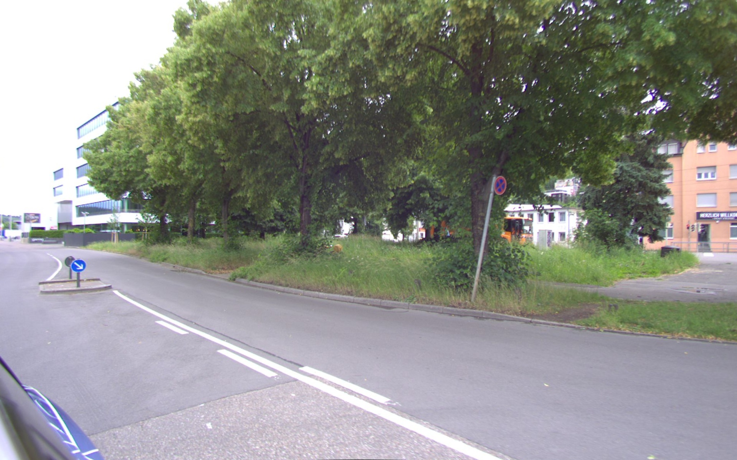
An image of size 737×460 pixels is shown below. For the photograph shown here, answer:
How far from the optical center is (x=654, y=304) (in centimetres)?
925

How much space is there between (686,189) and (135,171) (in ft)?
192

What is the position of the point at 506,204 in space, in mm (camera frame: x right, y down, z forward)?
(3959, -636, 10528)

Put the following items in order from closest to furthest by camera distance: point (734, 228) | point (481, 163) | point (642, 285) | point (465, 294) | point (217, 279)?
point (465, 294) < point (481, 163) < point (642, 285) < point (217, 279) < point (734, 228)

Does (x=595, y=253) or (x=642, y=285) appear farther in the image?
(x=595, y=253)

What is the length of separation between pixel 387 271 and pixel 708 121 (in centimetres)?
955

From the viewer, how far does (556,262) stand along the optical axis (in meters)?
17.3

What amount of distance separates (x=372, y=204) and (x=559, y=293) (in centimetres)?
1034

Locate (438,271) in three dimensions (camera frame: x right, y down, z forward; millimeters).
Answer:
(2024, 1115, 10230)

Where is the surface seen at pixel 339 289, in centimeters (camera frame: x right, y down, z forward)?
(-68, 175, 1123)

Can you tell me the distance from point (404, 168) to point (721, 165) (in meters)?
48.9

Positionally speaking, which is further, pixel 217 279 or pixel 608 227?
pixel 608 227

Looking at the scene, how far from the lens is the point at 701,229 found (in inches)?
1517

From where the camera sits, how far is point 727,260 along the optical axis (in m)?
20.5

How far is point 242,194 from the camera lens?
19909 mm

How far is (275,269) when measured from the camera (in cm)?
1436

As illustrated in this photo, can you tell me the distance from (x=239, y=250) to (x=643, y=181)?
22.9 m

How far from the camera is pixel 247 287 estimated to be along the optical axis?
1415 centimetres

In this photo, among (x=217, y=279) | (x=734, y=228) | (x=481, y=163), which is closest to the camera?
(x=481, y=163)

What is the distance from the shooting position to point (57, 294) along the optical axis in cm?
1190

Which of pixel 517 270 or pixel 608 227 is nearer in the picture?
pixel 517 270

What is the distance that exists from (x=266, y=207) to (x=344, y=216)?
45.3ft

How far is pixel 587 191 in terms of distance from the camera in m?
24.0
